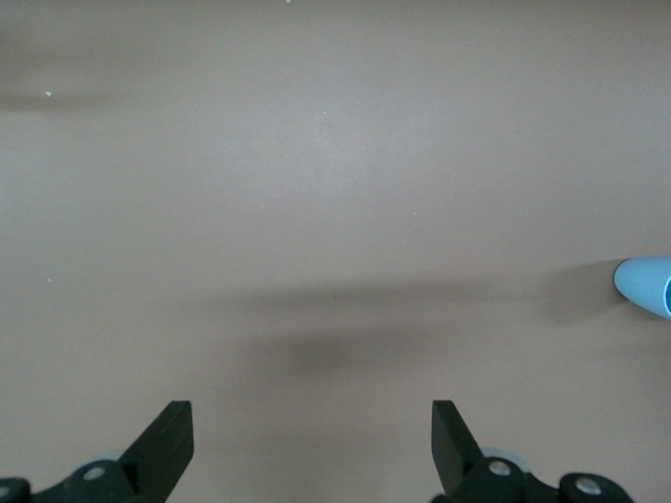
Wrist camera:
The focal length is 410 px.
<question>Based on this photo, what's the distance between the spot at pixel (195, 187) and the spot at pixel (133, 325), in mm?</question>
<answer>about 217 mm</answer>
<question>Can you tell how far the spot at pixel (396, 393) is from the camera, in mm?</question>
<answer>about 587 mm</answer>
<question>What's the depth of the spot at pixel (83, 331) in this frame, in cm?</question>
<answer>about 57 cm</answer>
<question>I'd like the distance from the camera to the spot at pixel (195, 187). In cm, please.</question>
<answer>about 54 cm</answer>
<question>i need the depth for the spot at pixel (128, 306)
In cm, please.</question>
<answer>about 57 cm</answer>
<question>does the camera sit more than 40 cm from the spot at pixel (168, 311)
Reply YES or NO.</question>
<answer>YES</answer>
